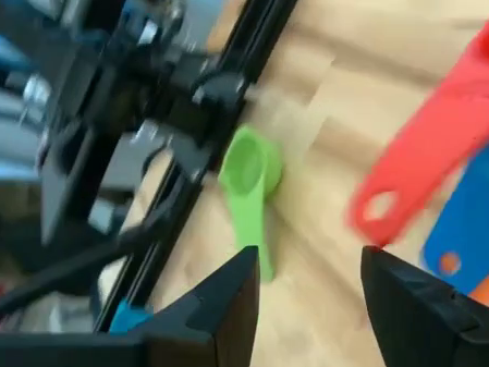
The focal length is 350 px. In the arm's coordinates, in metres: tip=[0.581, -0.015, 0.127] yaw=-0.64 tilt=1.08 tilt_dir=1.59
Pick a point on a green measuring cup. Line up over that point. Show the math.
Green measuring cup: pixel (252, 168)
Where the gripper would land: (479, 296)
Gap right in the image ≈ -0.156 m
Gap up in the image ≈ 0.128 m
Image right, in the arm's axes = (cos(yaw), sin(yaw)) = (cos(-0.64), sin(-0.64)) = (0.802, -0.597)
Image up, in the arm's axes = (-sin(yaw), cos(yaw)) = (0.597, 0.802)
Move = gap right × image right + gap up × image up = -0.156 × (0.802, -0.597) + 0.128 × (0.597, 0.802) = (-0.049, 0.196) m
New position = tip + move = (0.581, -0.015) + (-0.049, 0.196) = (0.532, 0.181) m
Distance to move = √((-0.049)² + 0.196²) = 0.202 m
Lined up before the move (within 0.02 m)? 0.202 ≥ 0.02, so no
